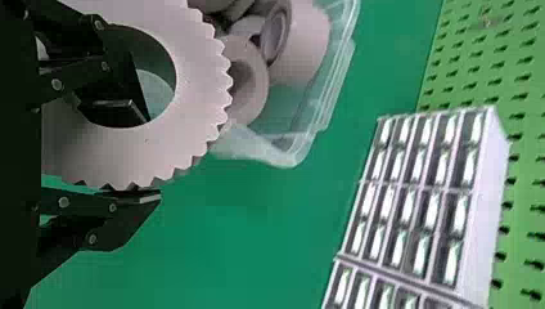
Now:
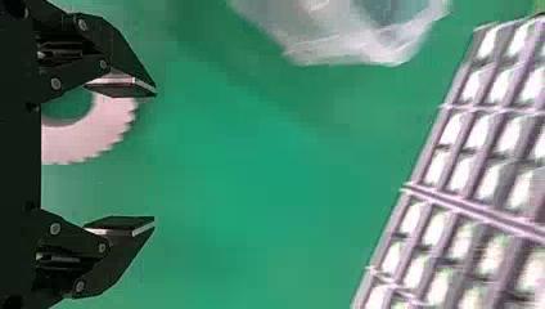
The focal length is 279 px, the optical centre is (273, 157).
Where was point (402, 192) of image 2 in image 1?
[334, 262]
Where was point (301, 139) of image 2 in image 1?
[230, 223]
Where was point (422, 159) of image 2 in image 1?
[348, 231]
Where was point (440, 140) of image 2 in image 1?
[359, 212]
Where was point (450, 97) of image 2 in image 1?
[365, 173]
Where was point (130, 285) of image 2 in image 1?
out of view
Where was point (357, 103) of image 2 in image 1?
[281, 186]
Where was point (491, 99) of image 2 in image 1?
[392, 176]
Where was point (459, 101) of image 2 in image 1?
[371, 177]
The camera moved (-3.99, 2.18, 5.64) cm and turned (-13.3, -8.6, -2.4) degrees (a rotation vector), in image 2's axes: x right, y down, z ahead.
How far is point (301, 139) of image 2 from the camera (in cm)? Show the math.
Match in image 1: (230, 223)
Lens distortion: small
Without the rotation = (230, 223) rotated by (13.3, 8.6, 2.4) degrees = (272, 156)
Disparity in x = 272 - 301 = -29 px
Pixels from centre = 272 - 273 = -1 px
Depth = (focal length · move right - pixels from centre · move ahead) / disparity = (279 · (-3.99) - (-1) · 5.64) / (-29) = (-1113.21 - (-5.64)) / (-29) = -1107.57 / (-29) = 38.2 cm
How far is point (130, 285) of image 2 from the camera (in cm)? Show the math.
Match in image 1: out of view, so can't triangulate
Estimated depth ≈ 30.4 cm
